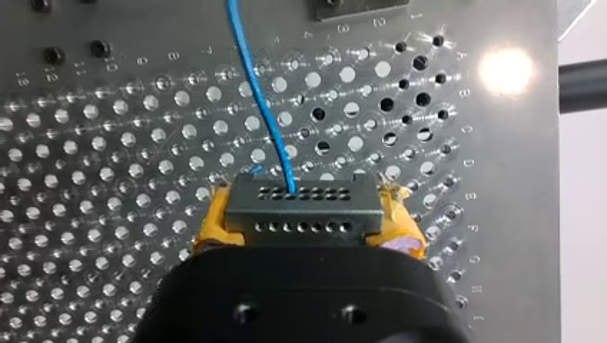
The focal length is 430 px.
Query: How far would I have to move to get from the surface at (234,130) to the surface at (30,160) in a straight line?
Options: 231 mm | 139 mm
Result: 139 mm
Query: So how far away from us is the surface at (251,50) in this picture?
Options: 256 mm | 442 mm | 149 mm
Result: 256 mm
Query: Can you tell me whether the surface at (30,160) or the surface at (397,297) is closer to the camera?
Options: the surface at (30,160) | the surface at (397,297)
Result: the surface at (397,297)
